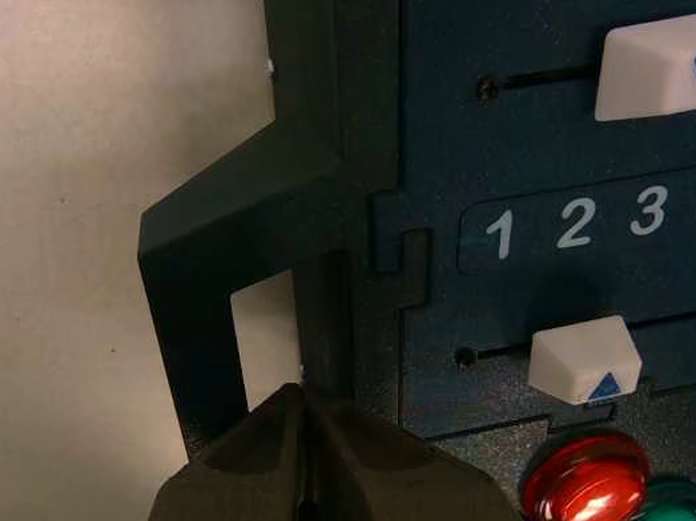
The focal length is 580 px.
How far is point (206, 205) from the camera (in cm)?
10.3
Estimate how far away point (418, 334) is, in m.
0.118
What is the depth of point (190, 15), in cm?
15.2
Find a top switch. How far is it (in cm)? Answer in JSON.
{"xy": [678, 60], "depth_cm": 8.6}
